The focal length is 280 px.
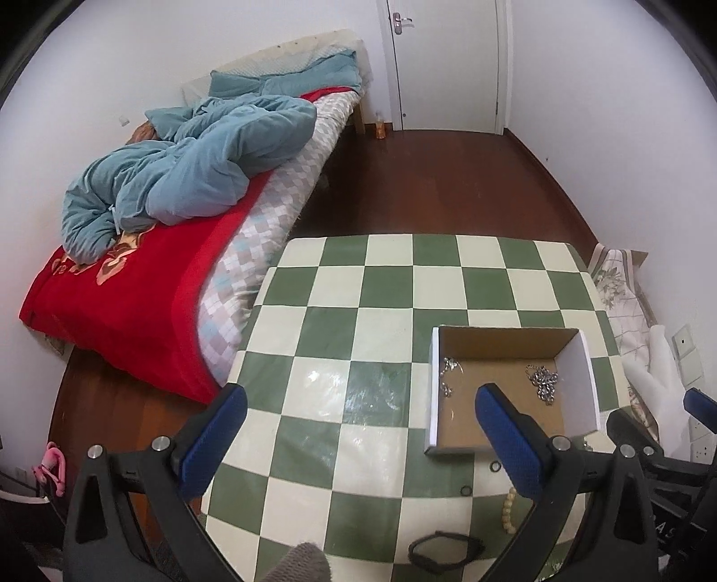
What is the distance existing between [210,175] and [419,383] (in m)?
0.514

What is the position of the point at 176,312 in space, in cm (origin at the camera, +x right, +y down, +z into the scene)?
(-29.7, 1.3, 37.3)

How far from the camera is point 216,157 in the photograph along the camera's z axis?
1.357ft

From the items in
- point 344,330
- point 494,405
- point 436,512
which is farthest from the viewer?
point 344,330

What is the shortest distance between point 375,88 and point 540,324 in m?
2.126

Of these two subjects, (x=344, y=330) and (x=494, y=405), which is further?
(x=344, y=330)

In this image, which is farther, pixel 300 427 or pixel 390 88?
pixel 390 88

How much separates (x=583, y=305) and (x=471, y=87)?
6.832 ft

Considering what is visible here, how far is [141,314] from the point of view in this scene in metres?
0.389

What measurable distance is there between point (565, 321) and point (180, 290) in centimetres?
60.0

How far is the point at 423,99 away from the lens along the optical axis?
5.451 ft

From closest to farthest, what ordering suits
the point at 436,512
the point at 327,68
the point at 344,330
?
the point at 436,512 → the point at 344,330 → the point at 327,68

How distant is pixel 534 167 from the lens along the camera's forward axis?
1394 millimetres

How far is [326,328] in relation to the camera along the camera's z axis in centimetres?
36.9

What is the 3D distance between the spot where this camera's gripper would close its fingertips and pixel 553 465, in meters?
0.095

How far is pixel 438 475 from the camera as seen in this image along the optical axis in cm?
24.0

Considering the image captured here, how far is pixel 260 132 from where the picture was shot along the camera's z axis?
1.470 ft

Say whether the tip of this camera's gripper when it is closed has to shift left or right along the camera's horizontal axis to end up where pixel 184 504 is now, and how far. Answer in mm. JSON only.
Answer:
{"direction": "left", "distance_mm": 42}

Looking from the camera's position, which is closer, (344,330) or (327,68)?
(344,330)

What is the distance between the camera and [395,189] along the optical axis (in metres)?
1.355

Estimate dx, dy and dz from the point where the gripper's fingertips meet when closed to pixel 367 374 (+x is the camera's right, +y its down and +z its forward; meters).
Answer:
(0.008, 0.050, 0.191)

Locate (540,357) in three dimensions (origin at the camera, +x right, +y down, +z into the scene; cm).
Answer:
(22.8, 6.8, 29.0)

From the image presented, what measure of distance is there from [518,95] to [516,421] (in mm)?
2252

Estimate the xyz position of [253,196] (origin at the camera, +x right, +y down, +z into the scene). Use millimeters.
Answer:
(-247, -247, 564)

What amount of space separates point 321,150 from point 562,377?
0.896 meters

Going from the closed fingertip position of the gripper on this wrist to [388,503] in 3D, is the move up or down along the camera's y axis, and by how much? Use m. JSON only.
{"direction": "down", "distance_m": 0.173}

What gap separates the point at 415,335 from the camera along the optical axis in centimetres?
34.4
